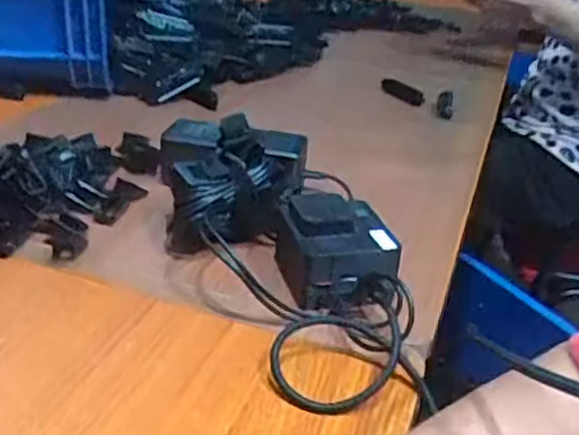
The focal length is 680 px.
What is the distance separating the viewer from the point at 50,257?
50.8cm

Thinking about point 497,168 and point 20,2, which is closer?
point 20,2

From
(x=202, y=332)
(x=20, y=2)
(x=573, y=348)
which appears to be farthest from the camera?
(x=20, y=2)

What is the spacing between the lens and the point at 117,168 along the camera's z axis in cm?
65.1

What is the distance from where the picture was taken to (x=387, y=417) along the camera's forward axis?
1.302 ft

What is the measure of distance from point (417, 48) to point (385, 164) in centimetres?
57.3

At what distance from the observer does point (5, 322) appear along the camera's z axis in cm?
44.8

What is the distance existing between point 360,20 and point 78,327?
103.0 cm

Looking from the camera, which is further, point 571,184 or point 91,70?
point 571,184

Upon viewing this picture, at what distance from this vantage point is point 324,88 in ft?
3.302

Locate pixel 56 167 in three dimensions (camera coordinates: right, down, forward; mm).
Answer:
(-203, -44, 592)

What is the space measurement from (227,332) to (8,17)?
0.572 meters

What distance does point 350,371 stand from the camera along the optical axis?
428 millimetres

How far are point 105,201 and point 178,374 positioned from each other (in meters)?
0.223

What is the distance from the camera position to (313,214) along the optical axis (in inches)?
18.95

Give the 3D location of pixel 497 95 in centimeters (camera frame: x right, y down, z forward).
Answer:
(31.3, -18.4, 103.0)

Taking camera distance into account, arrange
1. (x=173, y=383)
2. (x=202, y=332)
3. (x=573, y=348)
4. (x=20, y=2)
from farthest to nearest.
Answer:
(x=20, y=2), (x=202, y=332), (x=173, y=383), (x=573, y=348)

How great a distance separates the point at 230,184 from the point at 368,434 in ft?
0.729

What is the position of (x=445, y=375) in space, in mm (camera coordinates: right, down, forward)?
(232, 235, 1039)

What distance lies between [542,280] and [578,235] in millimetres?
91

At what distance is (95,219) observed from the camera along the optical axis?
567mm

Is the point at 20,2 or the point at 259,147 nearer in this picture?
the point at 259,147

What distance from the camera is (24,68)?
836mm
